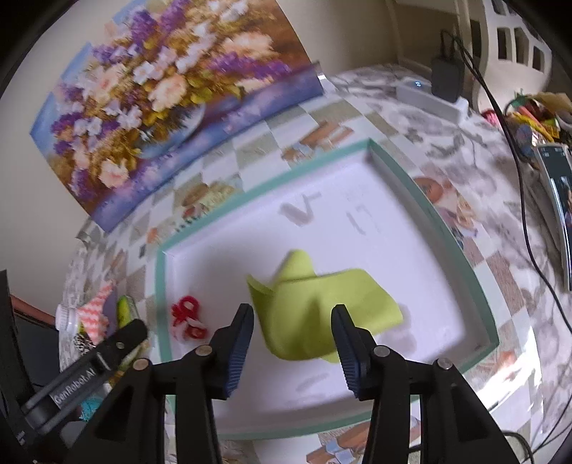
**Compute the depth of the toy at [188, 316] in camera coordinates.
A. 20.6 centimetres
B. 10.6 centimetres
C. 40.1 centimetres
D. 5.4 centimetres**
A

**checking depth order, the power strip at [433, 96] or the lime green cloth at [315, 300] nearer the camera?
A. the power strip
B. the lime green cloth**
B

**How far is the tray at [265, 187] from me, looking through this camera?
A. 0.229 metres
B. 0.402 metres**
A

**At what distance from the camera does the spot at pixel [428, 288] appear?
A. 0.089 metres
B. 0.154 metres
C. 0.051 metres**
B

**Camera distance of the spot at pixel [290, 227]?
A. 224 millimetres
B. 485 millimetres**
A

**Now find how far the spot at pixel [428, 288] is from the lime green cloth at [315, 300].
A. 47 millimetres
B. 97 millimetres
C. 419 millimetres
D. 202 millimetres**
B

